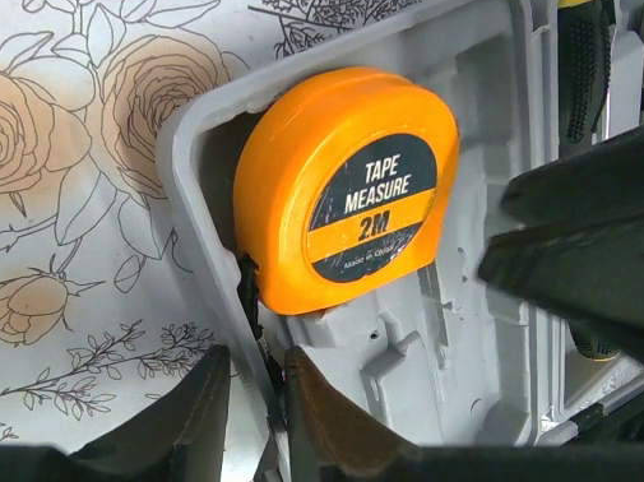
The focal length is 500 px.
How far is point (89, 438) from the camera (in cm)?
13.6
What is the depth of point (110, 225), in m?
0.122
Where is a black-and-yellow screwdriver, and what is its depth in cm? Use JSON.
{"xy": [582, 46], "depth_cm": 15.6}
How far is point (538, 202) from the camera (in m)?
0.138
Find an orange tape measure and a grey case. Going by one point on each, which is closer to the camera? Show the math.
Orange tape measure: at (347, 188), depth ≈ 11.1 cm
Grey case: at (455, 352), depth ≈ 19.8 cm
Depths: 11.1 < 19.8
Closer to the camera: orange tape measure
